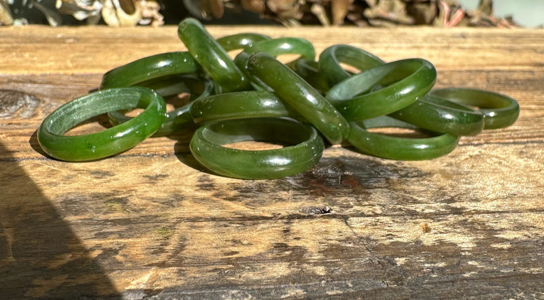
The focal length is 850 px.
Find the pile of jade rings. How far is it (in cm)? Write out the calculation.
Pixel: (275, 107)
Edge pixels: (44, 120), (517, 103)
Span in the image = √((517 − 44)² + (120 − 103)²) = 473 px
True span ≈ 7.9 cm
Depth = focal length × true span / span in the image = 850 × 7.9 / 473 = 14.2 cm
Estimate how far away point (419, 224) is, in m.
0.12
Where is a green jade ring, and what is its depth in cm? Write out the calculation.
Pixel: (256, 158)
Edge pixels: (190, 147), (323, 147)
Span in the image = 323 − 190 = 133 px
True span ≈ 2.1 cm
Depth = focal length × true span / span in the image = 850 × 2.1 / 133 = 13.4 cm
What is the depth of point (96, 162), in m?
0.14
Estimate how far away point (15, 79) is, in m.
0.17
